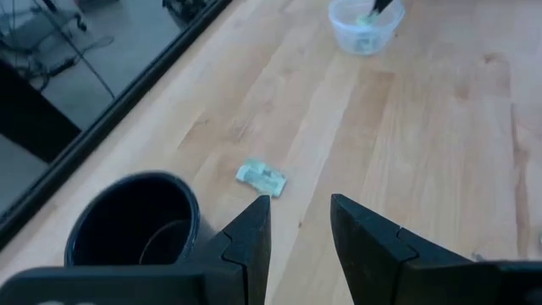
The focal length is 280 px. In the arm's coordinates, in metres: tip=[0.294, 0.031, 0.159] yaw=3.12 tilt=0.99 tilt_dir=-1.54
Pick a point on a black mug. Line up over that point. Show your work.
Black mug: pixel (136, 225)
Going straight down, the gripper lands at: (300, 288)
Error right in the picture ≈ -0.154 m
Error up in the picture ≈ 0.053 m
Picture right, in the arm's axes = (cos(yaw), sin(yaw)) = (cos(3.12), sin(3.12)) = (-1.000, 0.022)
Picture up, in the arm's axes = (-sin(yaw), cos(yaw)) = (-0.022, -1.000)
Move = error right × picture right + error up × picture up = -0.154 × (-1.000, 0.022) + 0.053 × (-0.022, -1.000) = (0.153, -0.056) m
Target = tip + move = (0.294, 0.031) + (0.153, -0.056) = (0.447, -0.025) m
Length of the move = √(0.153² + (-0.056)²) = 0.163 m
Already lined up (within 0.02 m)? 0.163 ≥ 0.02, so no
